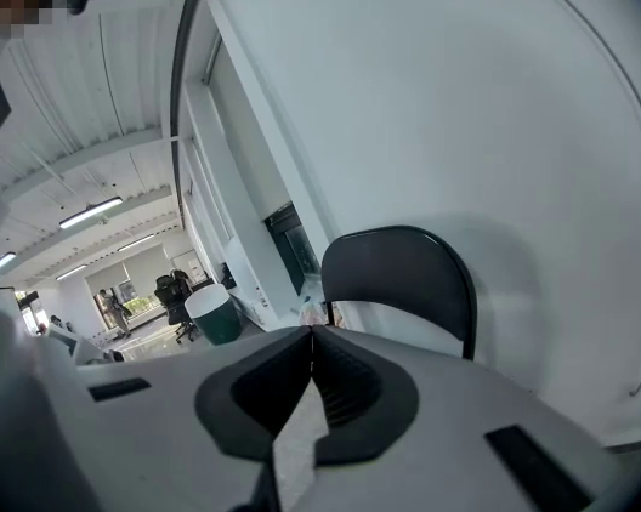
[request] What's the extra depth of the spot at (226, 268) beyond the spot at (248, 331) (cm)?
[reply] That's about 114 cm.
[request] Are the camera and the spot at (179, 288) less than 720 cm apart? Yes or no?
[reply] yes
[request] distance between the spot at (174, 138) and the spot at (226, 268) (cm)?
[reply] They're about 252 cm apart.
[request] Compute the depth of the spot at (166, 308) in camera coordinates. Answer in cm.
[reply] 282 cm or so.
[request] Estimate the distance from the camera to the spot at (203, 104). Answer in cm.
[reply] The camera is 105 cm from the spot at (203, 104).
